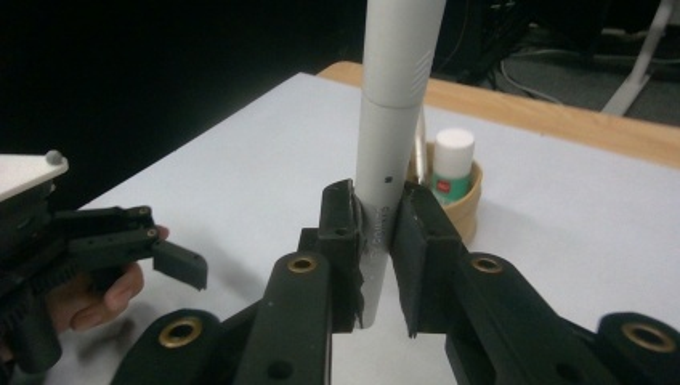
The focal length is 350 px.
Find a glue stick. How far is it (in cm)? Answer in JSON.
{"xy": [454, 141], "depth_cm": 22.9}
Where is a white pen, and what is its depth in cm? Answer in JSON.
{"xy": [403, 20], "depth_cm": 6.2}
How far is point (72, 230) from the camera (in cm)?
21.5
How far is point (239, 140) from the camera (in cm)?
48.4
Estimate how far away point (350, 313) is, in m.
0.082
